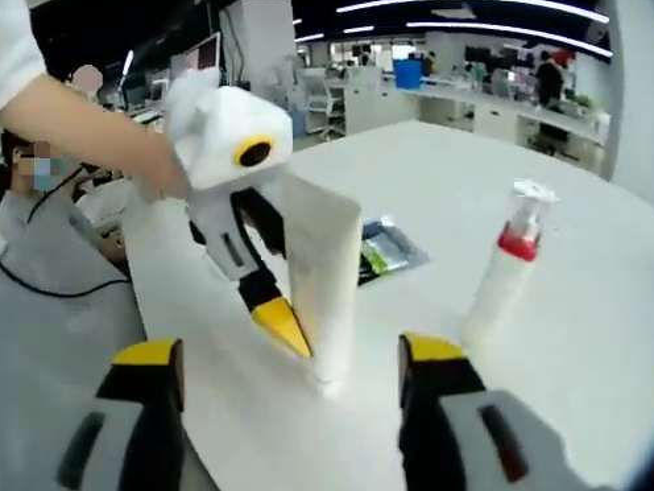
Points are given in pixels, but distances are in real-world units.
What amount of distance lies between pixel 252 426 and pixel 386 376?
127 mm

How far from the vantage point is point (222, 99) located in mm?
139

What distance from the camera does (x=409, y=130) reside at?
960 millimetres

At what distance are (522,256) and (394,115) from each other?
2.74 metres

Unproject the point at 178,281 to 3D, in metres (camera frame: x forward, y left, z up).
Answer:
(0.344, 0.204, -0.055)

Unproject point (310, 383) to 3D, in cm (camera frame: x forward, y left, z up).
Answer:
(23.2, 1.1, -12.7)

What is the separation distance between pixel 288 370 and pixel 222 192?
17.4 centimetres

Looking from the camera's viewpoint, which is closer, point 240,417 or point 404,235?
point 240,417

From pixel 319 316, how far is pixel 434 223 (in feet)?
1.12

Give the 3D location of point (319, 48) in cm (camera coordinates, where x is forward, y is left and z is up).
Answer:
(482.7, 2.6, 419.1)

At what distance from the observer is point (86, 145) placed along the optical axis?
16.5 centimetres

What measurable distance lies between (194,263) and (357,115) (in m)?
2.90

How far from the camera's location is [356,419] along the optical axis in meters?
0.20

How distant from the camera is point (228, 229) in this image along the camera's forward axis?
179mm

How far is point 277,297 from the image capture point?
0.18 meters

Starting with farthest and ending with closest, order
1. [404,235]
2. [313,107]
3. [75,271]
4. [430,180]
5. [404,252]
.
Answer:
[313,107] → [430,180] → [404,235] → [404,252] → [75,271]

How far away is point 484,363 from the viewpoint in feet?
0.74

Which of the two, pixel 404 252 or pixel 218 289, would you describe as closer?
pixel 218 289

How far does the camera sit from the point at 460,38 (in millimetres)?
3937

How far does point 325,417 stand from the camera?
203mm

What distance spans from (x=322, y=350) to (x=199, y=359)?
0.510 feet

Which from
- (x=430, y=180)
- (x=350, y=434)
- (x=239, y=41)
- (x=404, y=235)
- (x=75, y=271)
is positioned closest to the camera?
(x=350, y=434)

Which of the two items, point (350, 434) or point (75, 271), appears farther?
point (75, 271)
